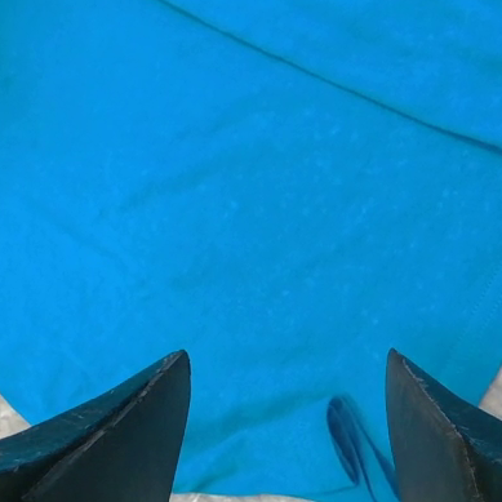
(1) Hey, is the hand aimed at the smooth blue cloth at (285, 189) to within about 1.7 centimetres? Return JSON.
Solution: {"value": false}
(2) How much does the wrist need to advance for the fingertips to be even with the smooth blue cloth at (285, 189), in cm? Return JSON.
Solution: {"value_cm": 12.3}
